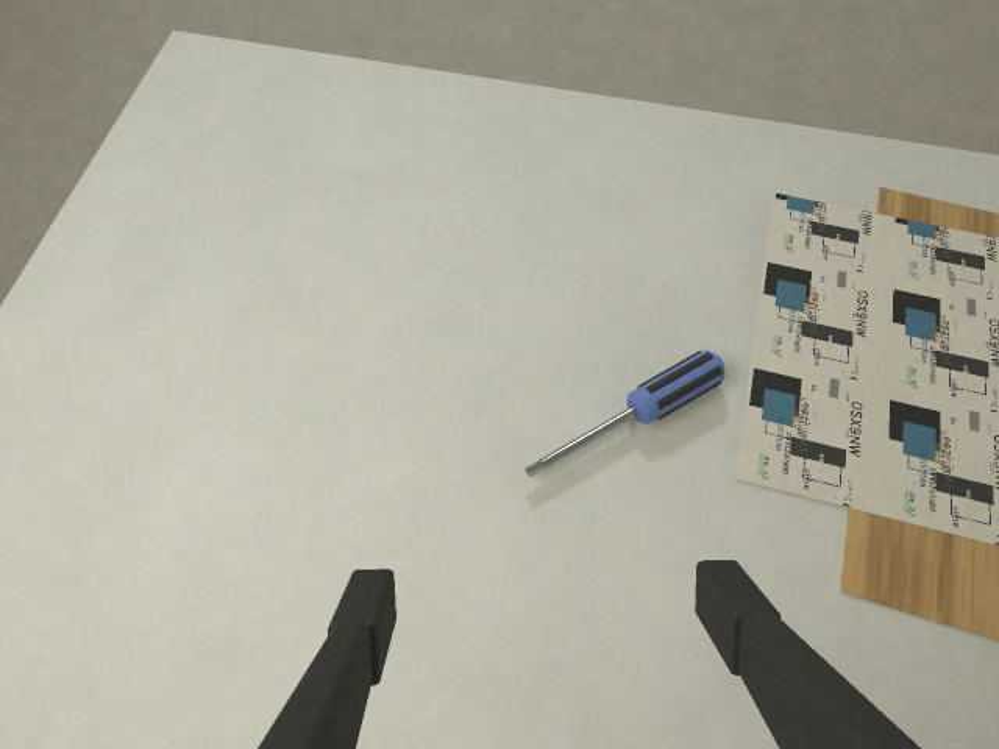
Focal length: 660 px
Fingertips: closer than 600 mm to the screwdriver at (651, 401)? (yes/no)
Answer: Yes
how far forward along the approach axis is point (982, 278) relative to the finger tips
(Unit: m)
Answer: 0.294 m
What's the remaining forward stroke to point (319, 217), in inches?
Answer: 13.2 in
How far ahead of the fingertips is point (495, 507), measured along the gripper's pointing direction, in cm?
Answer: 21.9 cm
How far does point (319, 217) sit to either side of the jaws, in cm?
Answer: Left: 12.8 cm
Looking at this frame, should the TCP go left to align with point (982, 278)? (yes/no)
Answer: No
